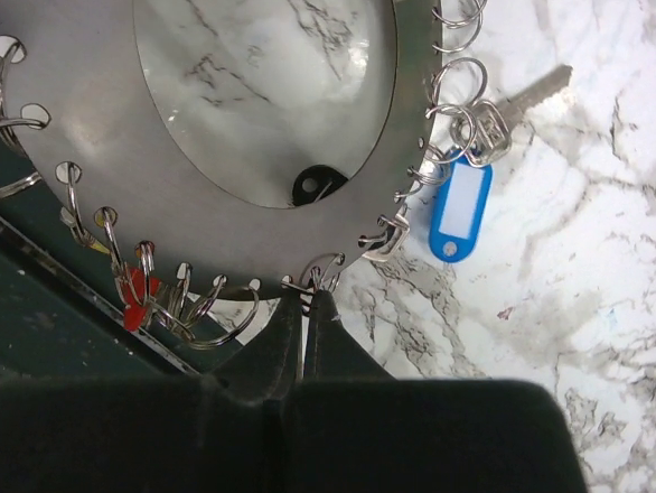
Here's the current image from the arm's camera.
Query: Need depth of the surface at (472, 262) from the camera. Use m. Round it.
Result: 0.21 metres
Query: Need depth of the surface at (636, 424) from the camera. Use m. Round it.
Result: 0.29 metres
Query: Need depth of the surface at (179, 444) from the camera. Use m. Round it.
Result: 0.03 metres
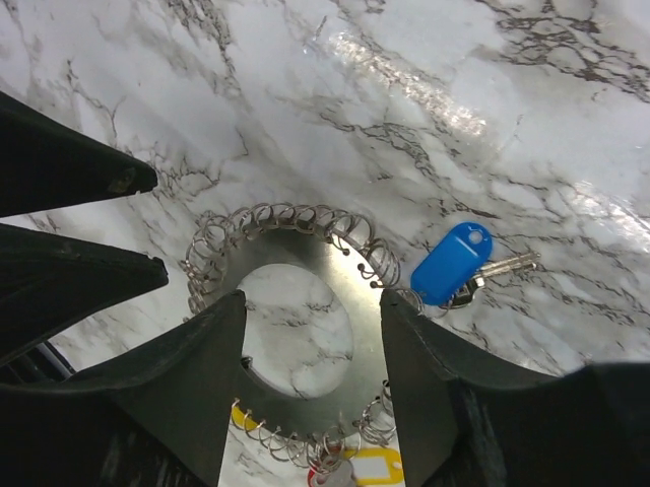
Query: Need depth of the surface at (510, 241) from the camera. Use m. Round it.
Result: 0.19 metres
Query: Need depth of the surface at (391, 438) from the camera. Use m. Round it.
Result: 0.23 metres
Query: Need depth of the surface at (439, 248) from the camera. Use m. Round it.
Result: 0.20 metres
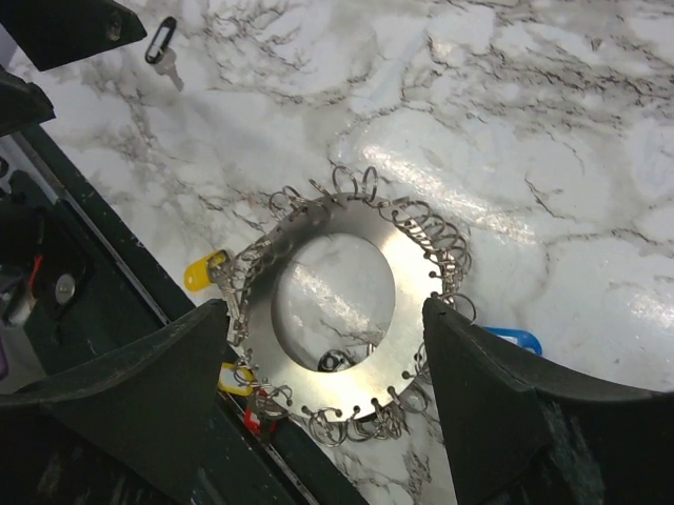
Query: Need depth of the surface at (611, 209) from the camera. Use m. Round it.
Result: 0.20 metres
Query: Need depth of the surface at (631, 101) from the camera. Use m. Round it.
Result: 0.20 metres
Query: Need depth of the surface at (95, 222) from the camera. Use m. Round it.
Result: 0.40 metres
